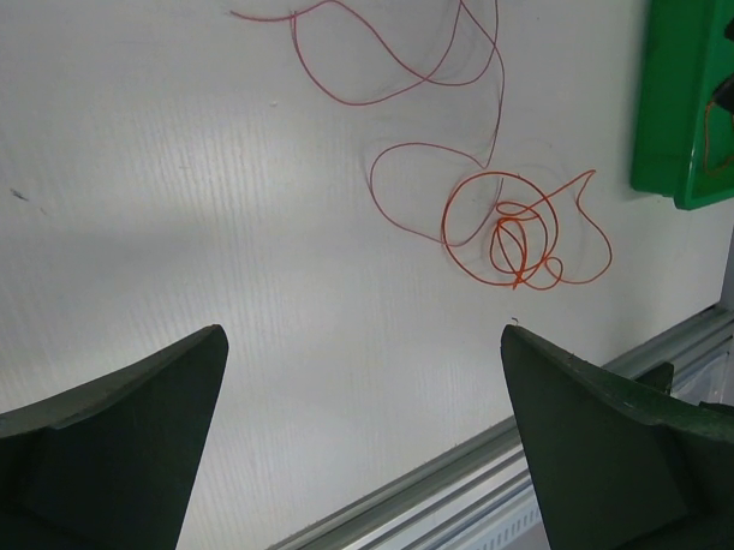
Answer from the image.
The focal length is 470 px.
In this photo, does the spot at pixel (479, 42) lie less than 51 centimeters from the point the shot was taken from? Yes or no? yes
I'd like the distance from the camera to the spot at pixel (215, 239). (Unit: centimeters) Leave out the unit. 27
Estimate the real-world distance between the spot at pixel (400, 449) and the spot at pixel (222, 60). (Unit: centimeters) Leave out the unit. 32
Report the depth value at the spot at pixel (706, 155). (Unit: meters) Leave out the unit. 0.56
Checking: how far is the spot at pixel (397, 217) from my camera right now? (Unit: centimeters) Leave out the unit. 34
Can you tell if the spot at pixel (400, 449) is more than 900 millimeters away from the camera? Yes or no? no
